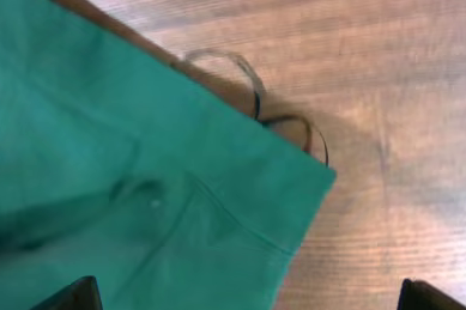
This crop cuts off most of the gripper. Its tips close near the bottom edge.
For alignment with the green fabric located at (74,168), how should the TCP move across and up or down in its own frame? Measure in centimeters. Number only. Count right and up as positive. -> -9.8, -2.0
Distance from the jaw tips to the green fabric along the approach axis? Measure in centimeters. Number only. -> 11.1
